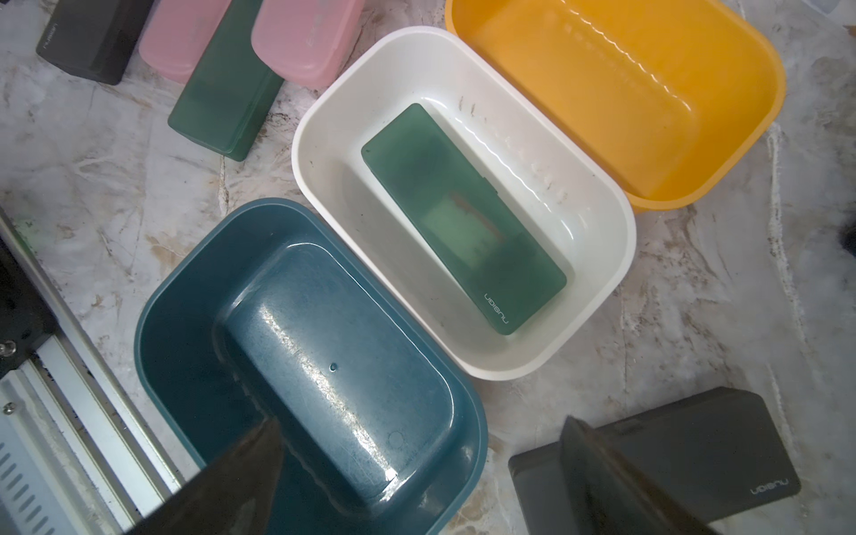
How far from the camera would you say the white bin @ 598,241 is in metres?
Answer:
0.229 meters
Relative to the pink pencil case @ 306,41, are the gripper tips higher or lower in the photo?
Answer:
lower
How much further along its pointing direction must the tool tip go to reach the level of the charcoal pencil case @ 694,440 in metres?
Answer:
0.084 meters
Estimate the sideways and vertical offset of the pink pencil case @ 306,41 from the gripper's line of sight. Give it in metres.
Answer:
0.103 meters left, 0.135 meters up
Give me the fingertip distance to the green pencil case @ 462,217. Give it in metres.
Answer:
0.187 meters
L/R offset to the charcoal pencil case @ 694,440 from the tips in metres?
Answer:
0.202 meters right
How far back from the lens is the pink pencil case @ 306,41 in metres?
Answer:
0.261 meters
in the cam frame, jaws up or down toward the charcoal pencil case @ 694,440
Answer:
down
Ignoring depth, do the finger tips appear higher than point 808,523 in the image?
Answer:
yes
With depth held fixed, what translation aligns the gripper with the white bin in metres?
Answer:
0.134 meters right, 0.001 meters up
